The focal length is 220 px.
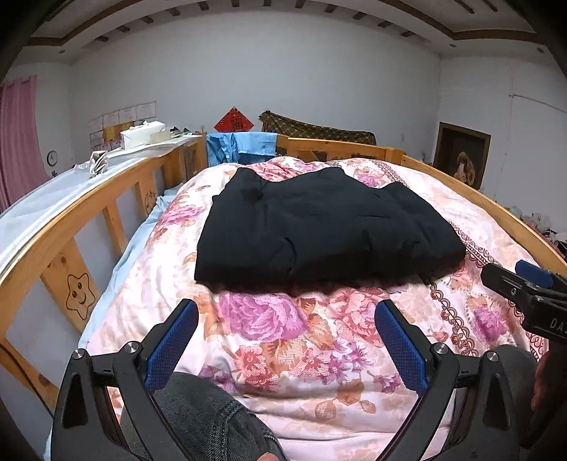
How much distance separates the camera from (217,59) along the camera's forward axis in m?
1.721

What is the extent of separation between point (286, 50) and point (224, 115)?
1045mm

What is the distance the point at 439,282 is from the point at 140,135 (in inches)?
47.68

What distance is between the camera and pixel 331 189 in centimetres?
38.1

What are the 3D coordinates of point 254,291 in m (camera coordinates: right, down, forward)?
(-0.045, 0.078, 0.305)

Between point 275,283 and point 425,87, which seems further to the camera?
point 425,87

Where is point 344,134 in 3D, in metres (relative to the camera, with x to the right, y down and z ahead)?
(0.697, -1.230, 2.331)

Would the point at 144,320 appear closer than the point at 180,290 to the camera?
Yes

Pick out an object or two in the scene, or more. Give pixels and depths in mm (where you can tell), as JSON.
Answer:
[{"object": "pink floral quilt", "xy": [283, 354], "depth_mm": 213}, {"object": "wooden rail", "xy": [53, 234]}, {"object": "red diamond decoration", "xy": [234, 122], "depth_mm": 2157}, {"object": "pink curtain", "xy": [18, 134]}, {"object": "dark patterned cloth", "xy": [319, 131], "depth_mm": 2287}, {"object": "black garment", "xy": [319, 227], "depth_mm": 316}]

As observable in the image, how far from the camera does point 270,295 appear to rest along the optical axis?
0.300m

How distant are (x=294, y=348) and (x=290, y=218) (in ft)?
0.610

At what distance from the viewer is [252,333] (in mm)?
237

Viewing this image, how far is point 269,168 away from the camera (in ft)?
2.668

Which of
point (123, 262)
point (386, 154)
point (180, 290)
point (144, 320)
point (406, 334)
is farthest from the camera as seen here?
point (386, 154)

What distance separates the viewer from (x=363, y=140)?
237.7 cm

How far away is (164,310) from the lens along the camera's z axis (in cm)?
23.3

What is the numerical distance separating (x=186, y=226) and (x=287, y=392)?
0.383 metres

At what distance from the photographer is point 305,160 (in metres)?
0.944
